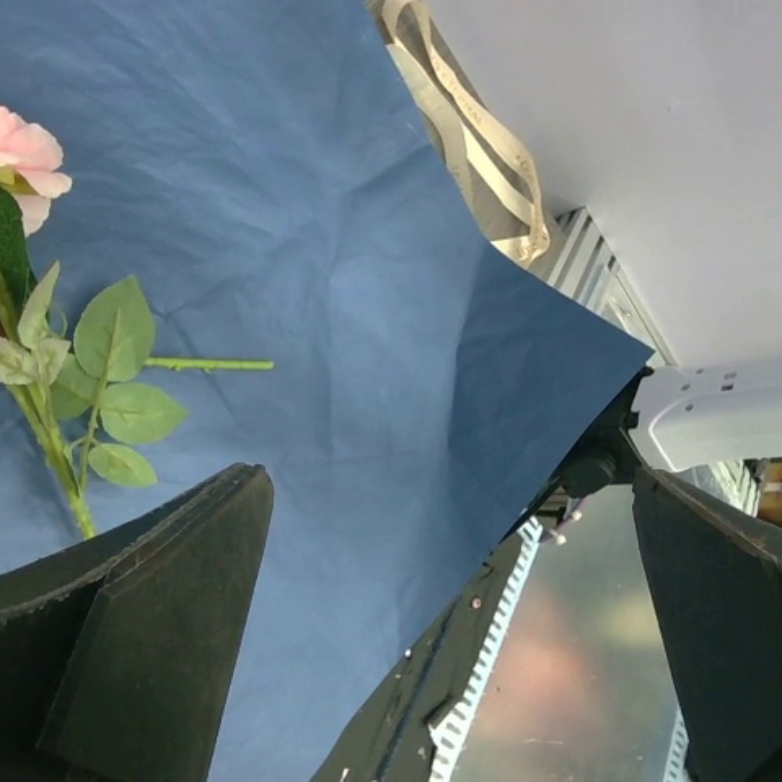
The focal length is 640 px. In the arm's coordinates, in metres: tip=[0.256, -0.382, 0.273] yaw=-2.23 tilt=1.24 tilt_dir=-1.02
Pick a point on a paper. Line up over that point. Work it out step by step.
Paper: pixel (251, 162)
Going straight down, the gripper lands at: (91, 502)
Error right in the picture ≈ 0.067 m
Error up in the picture ≈ 0.217 m
Picture right, in the arm's axes = (cos(yaw), sin(yaw)) = (cos(-2.23), sin(-2.23)) = (-0.612, -0.790)
Picture up, in the arm's axes = (-sin(yaw), cos(yaw)) = (0.790, -0.612)
Move = error right × picture right + error up × picture up = 0.067 × (-0.612, -0.790) + 0.217 × (0.790, -0.612) = (0.130, -0.186) m
Target = tip + move = (0.256, -0.382) + (0.130, -0.186) = (0.386, -0.568) m
Distance to move = √(0.130² + (-0.186)²) = 0.227 m
Lined up before moving (within 0.02 m)? 0.227 ≥ 0.02, so no
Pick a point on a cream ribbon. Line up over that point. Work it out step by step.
Cream ribbon: pixel (465, 153)
Going straight down, the gripper lands at: (91, 502)
Error right in the picture ≈ 0.245 m
Error up in the picture ≈ 0.296 m
Picture right, in the arm's axes = (cos(yaw), sin(yaw)) = (cos(-2.23), sin(-2.23)) = (-0.612, -0.790)
Picture up, in the arm's axes = (-sin(yaw), cos(yaw)) = (0.790, -0.612)
Move = error right × picture right + error up × picture up = 0.245 × (-0.612, -0.790) + 0.296 × (0.790, -0.612) = (0.084, -0.375) m
Target = tip + move = (0.256, -0.382) + (0.084, -0.375) = (0.340, -0.757) m
Distance to move = √(0.084² + (-0.375)²) = 0.384 m
Lined up before moving (within 0.02 m)? 0.384 ≥ 0.02, so no
